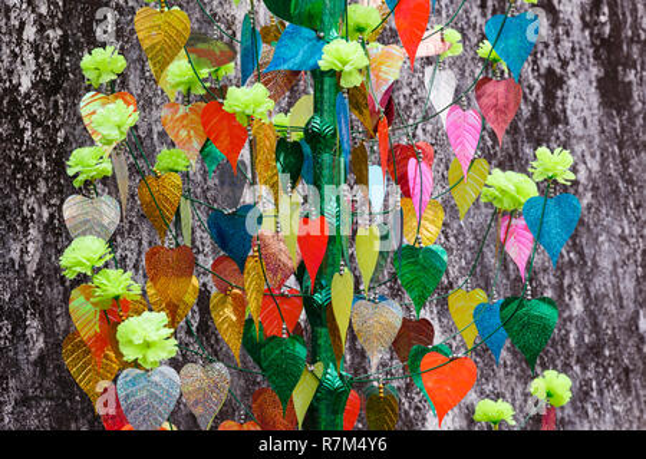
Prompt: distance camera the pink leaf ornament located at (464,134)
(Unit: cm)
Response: About 135.1 cm.

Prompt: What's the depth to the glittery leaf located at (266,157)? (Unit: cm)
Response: It's roughly 124.0 cm from the lens.

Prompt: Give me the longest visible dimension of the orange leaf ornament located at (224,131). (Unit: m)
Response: Probably 0.078 m.

